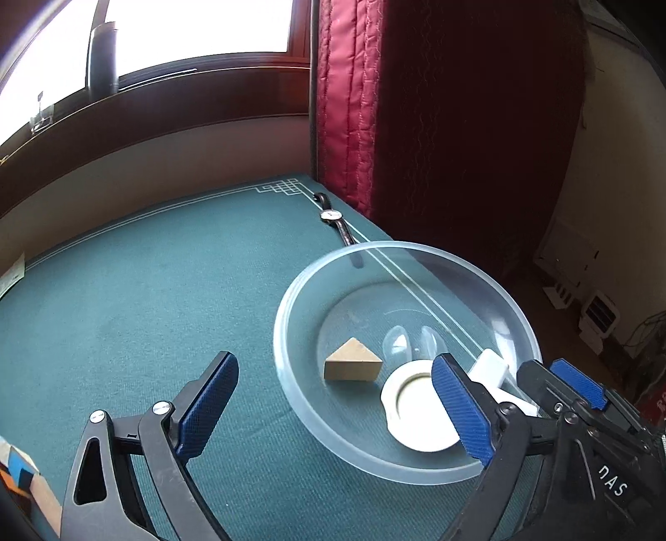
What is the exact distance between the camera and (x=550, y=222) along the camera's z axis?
1.201 metres

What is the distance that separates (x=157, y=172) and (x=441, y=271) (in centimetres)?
50.5

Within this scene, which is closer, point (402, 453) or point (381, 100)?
point (402, 453)

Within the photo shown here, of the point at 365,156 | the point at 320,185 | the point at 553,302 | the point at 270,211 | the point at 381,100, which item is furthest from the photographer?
the point at 553,302

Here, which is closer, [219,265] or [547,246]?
[219,265]

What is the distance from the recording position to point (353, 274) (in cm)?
27.2

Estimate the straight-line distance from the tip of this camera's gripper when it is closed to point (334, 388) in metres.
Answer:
0.064

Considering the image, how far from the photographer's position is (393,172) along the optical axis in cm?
33.4

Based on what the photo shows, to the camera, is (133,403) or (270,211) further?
(270,211)

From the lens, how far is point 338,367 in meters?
0.168

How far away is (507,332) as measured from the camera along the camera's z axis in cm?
20.7

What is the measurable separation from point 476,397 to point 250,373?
0.159 metres

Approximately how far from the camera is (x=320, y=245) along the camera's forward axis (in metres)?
0.311

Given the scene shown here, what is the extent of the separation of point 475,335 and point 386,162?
0.822ft

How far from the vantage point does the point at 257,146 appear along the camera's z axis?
1.474 ft

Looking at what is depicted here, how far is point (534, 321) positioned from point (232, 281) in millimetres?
1527

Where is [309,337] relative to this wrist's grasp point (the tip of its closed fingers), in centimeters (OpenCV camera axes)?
(-1.9, 1.1, 7.4)

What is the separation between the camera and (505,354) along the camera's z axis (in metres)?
0.199

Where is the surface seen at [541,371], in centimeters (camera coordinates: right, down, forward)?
(11.5, 5.0, 10.0)

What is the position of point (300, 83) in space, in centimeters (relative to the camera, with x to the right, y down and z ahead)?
(-6.7, -41.0, 41.1)

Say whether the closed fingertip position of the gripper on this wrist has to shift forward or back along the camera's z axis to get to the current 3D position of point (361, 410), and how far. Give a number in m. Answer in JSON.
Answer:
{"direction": "forward", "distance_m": 0.036}

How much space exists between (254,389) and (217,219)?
0.265 m

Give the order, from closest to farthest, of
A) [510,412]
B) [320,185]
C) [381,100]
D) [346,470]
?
[510,412] → [346,470] → [381,100] → [320,185]

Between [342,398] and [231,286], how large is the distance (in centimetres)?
15.5

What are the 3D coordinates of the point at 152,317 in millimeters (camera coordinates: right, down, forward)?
(-176, 35, 204)

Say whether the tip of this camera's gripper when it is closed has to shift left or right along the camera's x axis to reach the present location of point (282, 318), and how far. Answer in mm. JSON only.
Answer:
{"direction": "left", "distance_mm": 36}

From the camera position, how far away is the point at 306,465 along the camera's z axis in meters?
0.134
